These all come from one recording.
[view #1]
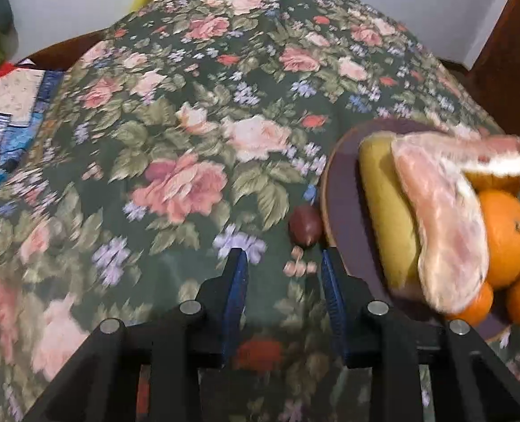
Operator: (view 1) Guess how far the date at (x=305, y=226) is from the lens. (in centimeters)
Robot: 15.6 cm
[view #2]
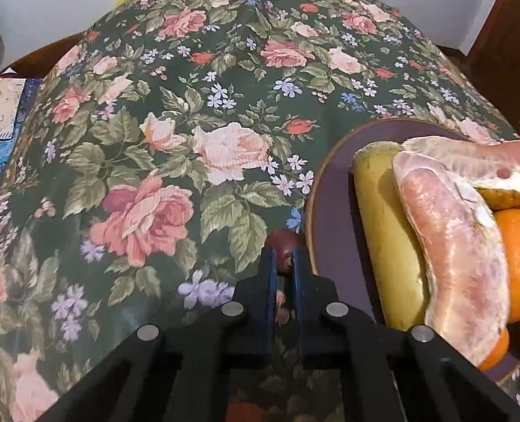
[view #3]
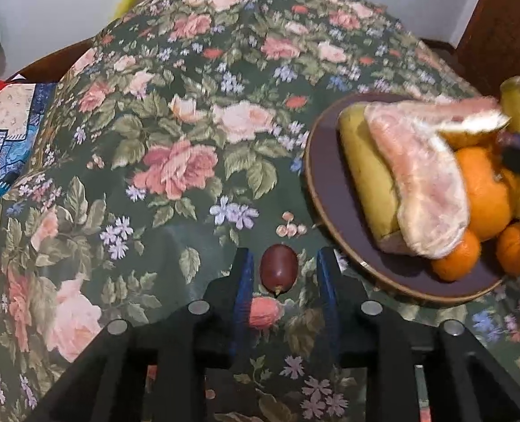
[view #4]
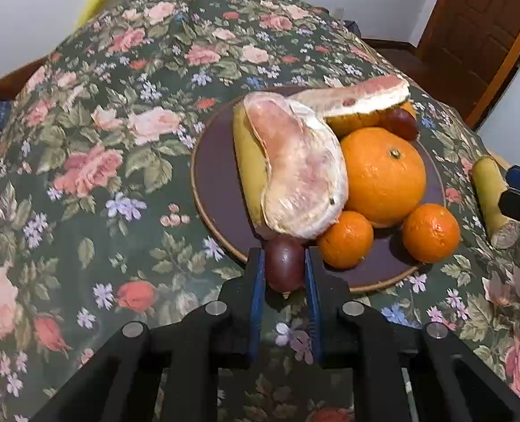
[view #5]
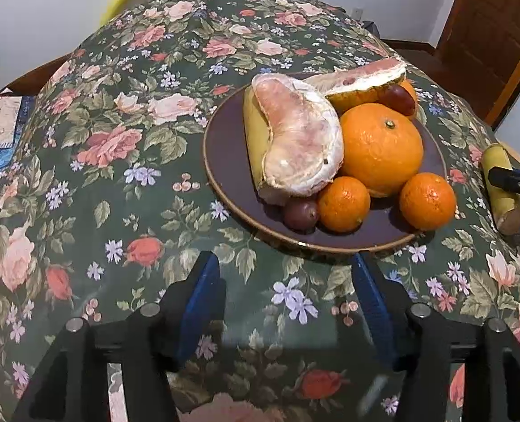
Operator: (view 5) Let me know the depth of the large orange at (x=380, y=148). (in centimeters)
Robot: 14.8 cm
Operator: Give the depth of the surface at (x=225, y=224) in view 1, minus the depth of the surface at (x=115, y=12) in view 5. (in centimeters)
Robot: -72.9 cm
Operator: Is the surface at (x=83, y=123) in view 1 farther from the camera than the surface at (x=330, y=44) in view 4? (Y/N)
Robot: N
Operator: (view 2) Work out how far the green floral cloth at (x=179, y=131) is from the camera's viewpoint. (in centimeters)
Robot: 18.9 cm
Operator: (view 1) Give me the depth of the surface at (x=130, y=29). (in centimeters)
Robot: 33.9 cm
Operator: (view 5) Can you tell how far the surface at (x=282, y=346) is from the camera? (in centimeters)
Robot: 13.3 cm
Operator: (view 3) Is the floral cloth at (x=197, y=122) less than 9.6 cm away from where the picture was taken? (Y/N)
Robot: N
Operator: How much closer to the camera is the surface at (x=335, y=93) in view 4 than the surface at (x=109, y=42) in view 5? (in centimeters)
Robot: 18.6 cm
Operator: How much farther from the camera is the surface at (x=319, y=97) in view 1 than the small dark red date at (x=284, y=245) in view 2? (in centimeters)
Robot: 12.2 cm
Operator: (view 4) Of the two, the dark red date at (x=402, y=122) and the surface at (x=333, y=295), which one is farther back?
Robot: the dark red date at (x=402, y=122)
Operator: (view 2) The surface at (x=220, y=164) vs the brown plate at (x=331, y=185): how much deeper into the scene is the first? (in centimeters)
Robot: 2.4 cm
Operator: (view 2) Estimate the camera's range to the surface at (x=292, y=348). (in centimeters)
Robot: 11.5 cm
